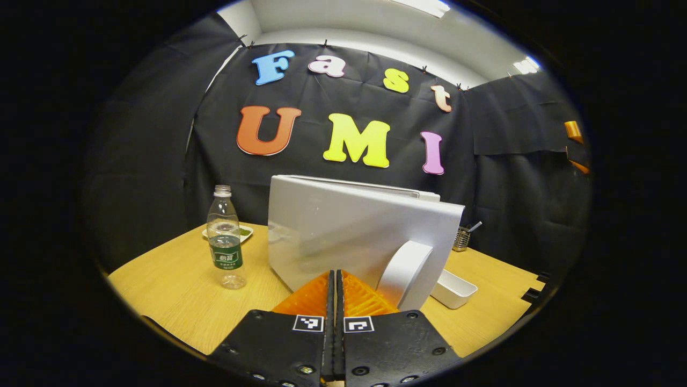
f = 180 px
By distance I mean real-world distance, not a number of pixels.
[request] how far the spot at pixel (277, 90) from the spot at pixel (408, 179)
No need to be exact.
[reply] 869 millimetres
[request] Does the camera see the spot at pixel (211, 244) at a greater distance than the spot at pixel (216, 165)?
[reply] no
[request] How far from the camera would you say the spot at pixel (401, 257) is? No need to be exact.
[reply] 113 millimetres
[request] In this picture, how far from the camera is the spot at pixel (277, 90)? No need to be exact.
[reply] 686 millimetres
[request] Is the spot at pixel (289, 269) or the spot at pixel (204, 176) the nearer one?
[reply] the spot at pixel (289, 269)
